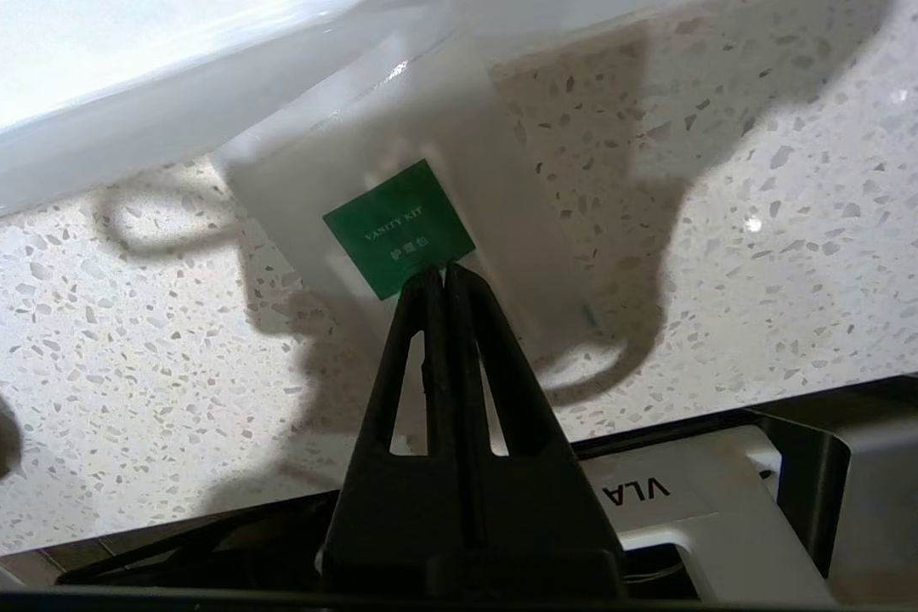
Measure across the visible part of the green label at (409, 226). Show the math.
Physical size ≈ 2.9 cm
Endpoints: (352, 259), (449, 204)
Size in the image = √((449 − 352)² + (259 − 204)²) = 112 px
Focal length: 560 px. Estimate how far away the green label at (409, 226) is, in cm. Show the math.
Depth = focal length × physical size / size in the image = 560 × 2.9 / 112 = 14.5 cm
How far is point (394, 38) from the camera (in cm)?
12.5
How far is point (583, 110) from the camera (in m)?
0.127
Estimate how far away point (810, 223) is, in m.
0.145
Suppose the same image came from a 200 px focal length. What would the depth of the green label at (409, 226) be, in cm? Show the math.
Depth = focal length × physical size / size in the image = 200 × 2.9 / 112 = 5.2 cm
